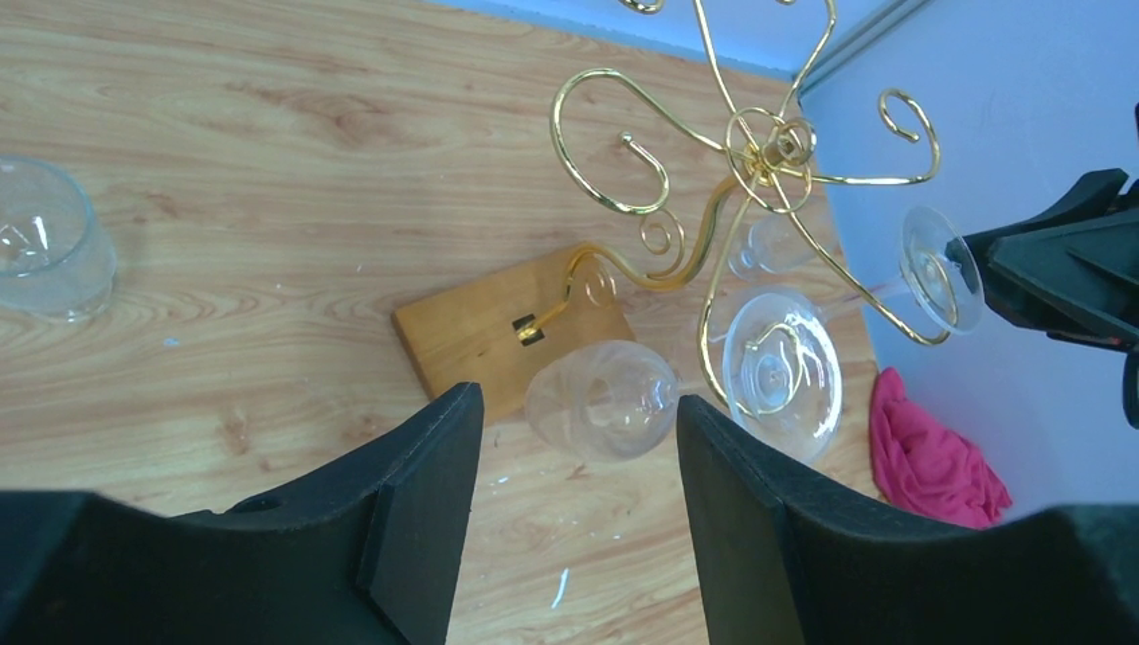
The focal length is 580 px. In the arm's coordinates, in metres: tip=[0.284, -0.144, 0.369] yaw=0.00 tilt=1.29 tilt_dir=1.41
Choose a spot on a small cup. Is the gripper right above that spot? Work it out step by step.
Small cup: at (53, 294)
Spot straight below the gripper: (358, 497)
Offset right in the image ≈ -0.195 m
Offset up in the image ≈ 0.096 m
Image right, in the arm's axes = (cos(yaw), sin(yaw)) = (cos(0.00), sin(0.00)) = (1.000, 0.000)
Image up, in the arm's axes = (-sin(yaw), cos(yaw)) = (0.000, 1.000)
Move = offset right × image right + offset up × image up = -0.195 × (1.000, 0.000) + 0.096 × (0.000, 1.000) = (-0.195, 0.096) m
Target = tip + move = (0.284, -0.144) + (-0.195, 0.096) = (0.089, -0.048) m
Distance to move = √((-0.195)² + 0.096²) = 0.217 m
Lined up (within 0.02 m)? 0.217 ≥ 0.02, so no
